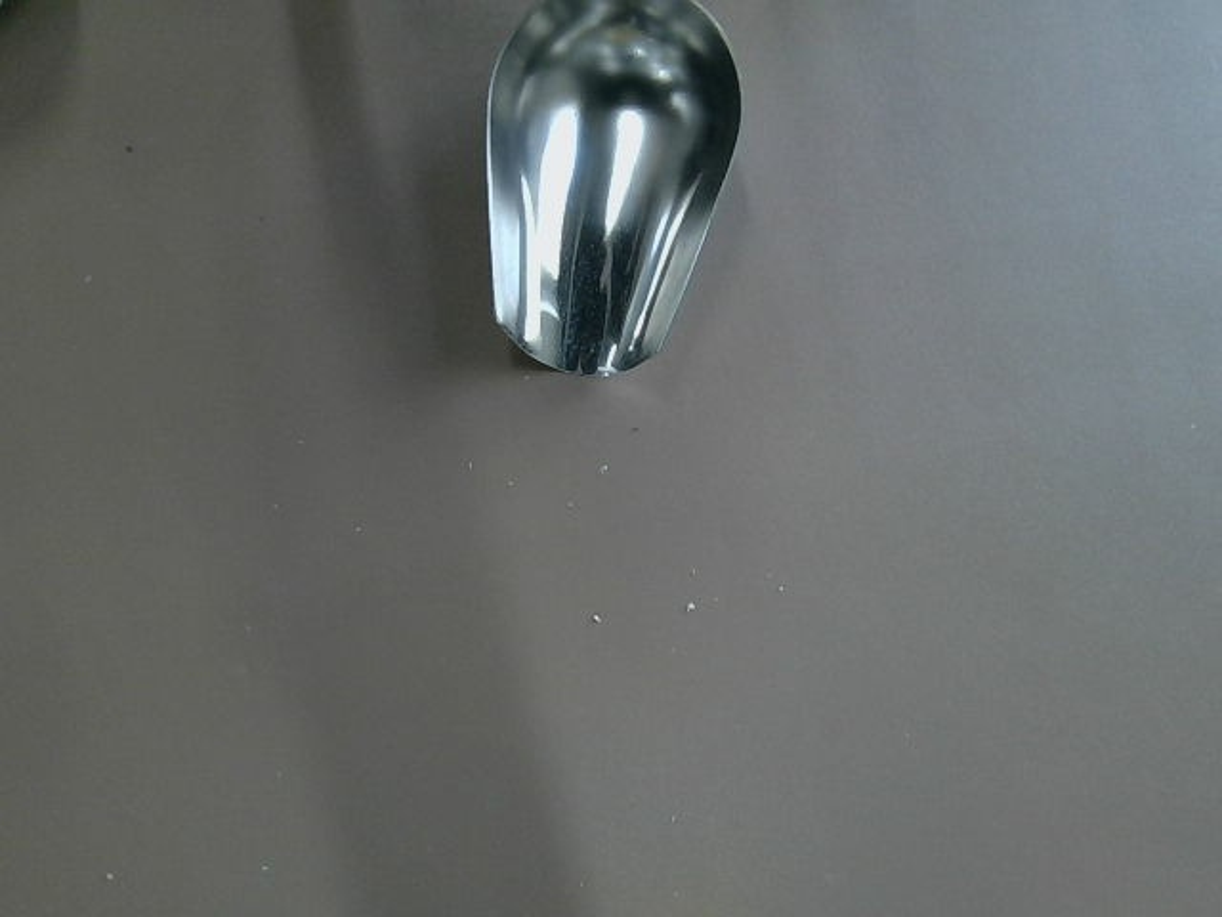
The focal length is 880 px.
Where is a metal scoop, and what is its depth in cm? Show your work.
Position in the image: (613, 104)
Opposite edges: (489, 187), (718, 187)
Apparent size = 718 − 489 = 229 px
Real size ≈ 9.0 cm
Depth = focal length × real size ÷ apparent size = 880 × 9.0 ÷ 229 = 34.6 cm
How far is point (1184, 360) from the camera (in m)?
0.365
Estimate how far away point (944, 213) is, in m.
0.369
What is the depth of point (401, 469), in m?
0.371
